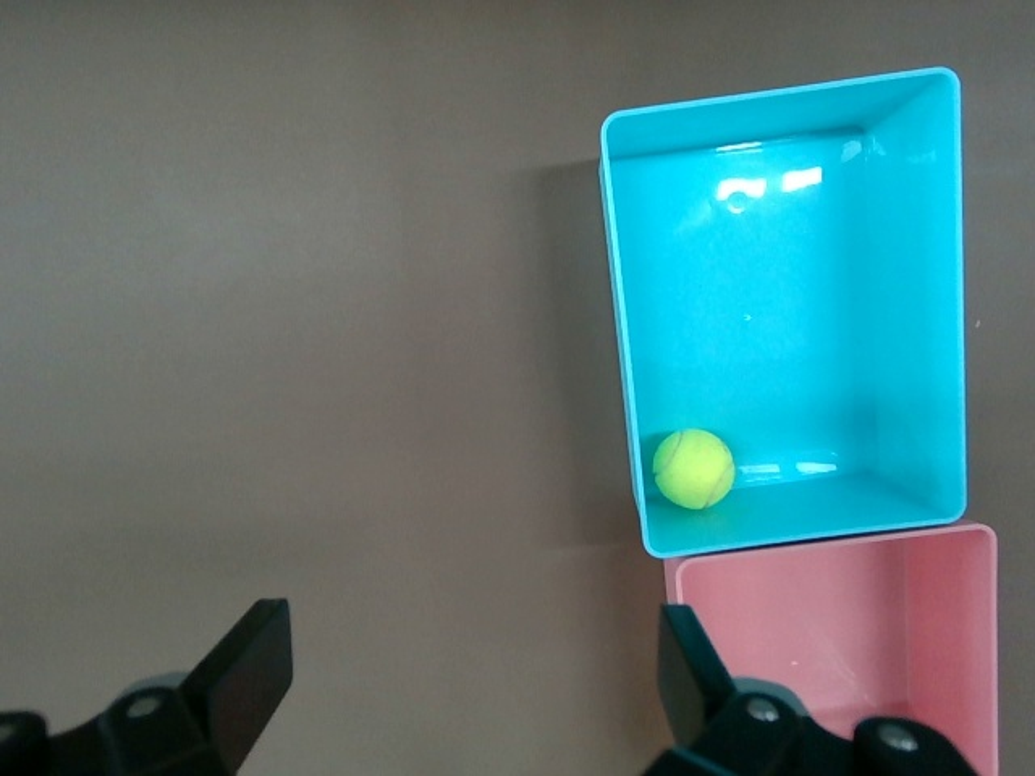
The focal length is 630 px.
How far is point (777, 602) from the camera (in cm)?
56.9
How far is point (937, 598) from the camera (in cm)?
52.7
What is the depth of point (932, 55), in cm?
50.1
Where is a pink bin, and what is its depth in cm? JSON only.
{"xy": [843, 645], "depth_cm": 57.4}
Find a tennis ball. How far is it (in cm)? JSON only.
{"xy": [694, 468], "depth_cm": 49.8}
